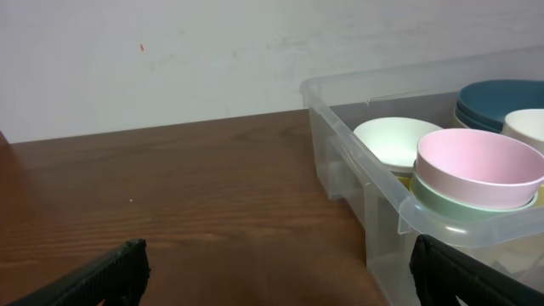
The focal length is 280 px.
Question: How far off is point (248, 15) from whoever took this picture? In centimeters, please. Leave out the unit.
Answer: 50.3

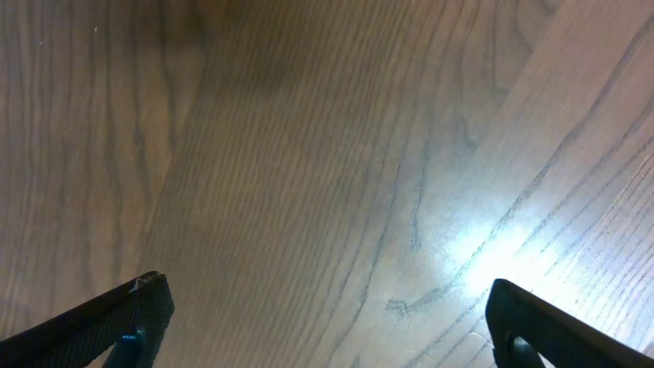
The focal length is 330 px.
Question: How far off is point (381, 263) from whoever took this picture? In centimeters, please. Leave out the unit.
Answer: 23.5

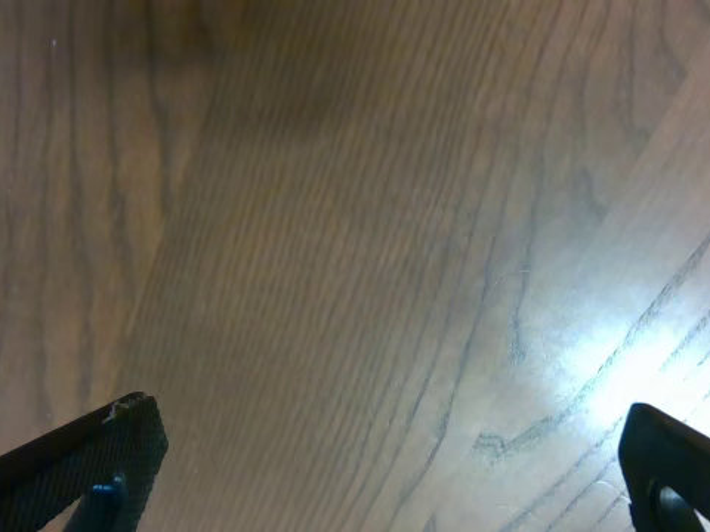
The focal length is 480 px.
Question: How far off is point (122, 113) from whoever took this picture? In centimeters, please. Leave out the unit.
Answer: 21.9

